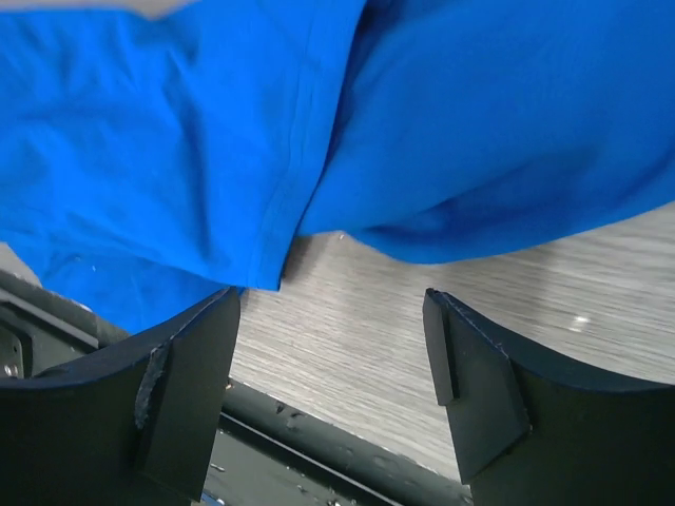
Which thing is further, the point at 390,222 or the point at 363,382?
the point at 363,382

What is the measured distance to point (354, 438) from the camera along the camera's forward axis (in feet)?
0.741

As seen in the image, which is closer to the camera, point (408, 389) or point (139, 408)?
point (139, 408)

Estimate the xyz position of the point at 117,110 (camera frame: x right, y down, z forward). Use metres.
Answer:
(-0.112, -0.072, 0.207)

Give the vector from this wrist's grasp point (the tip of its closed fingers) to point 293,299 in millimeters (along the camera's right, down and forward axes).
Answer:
(-22, 8, 79)

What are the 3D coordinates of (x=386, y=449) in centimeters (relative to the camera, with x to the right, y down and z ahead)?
(2.5, 10.4, 21.7)

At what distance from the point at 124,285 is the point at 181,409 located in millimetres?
223

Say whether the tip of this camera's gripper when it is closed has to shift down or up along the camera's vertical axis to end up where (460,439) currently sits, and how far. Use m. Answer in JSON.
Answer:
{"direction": "down", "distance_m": 0.034}

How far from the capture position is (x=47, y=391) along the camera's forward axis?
0.176 feet

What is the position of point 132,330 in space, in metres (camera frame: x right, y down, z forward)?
(-0.149, 0.056, 0.295)

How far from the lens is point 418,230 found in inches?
6.93

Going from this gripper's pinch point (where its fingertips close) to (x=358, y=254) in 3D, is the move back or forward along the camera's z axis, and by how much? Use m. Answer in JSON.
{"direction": "forward", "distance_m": 0.055}

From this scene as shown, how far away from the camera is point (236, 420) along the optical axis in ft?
0.892

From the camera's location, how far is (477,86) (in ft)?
0.493

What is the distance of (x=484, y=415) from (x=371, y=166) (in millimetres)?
109

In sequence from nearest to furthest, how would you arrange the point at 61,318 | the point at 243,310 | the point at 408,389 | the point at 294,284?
the point at 408,389 < the point at 294,284 < the point at 243,310 < the point at 61,318

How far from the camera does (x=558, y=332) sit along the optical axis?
0.167 m

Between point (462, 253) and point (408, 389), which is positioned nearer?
point (462, 253)

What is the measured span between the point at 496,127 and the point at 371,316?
105 mm

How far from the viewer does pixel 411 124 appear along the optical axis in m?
0.162

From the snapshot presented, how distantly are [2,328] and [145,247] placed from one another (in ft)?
0.878

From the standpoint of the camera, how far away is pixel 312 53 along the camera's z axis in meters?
0.169

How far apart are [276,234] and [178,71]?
0.091m

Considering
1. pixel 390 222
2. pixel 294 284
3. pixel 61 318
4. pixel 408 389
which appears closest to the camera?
pixel 390 222

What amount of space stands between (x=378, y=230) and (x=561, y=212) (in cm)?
7.3

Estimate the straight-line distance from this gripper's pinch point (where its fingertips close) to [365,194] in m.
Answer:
0.052

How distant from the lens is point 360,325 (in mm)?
211
